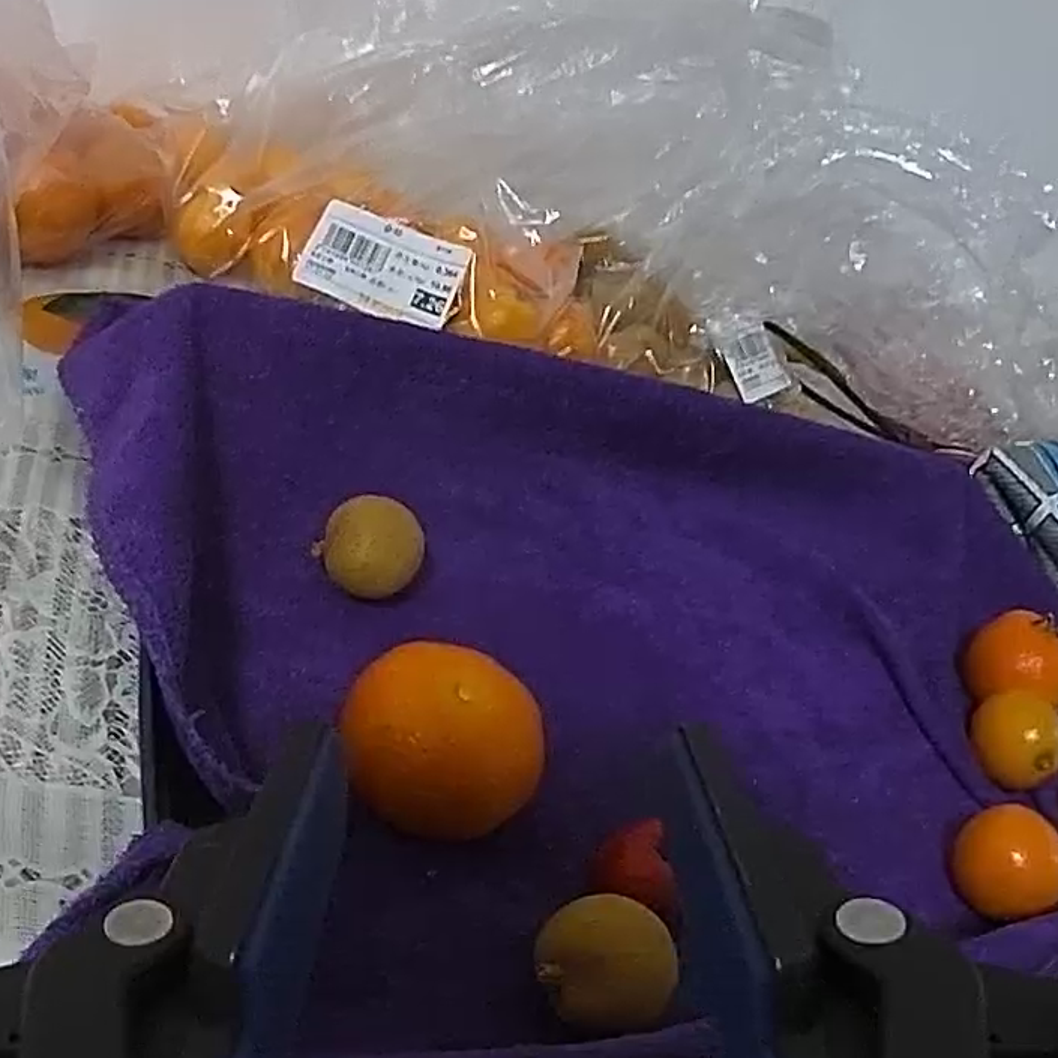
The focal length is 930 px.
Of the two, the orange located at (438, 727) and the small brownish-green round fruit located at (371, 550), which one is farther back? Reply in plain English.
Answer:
Depth comparison of the orange located at (438, 727) and the small brownish-green round fruit located at (371, 550): the farther is the small brownish-green round fruit.
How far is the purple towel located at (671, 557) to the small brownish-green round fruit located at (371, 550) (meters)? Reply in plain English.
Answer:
The distance from the purple towel located at (671, 557) to the small brownish-green round fruit located at (371, 550) is 0.113 m.
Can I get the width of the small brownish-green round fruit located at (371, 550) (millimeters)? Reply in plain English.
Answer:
To fit around the small brownish-green round fruit located at (371, 550), the fingers should spread 24 mm.
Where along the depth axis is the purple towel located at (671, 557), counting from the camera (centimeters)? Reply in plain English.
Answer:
From the lens, the purple towel located at (671, 557) is about 28.9 cm away.
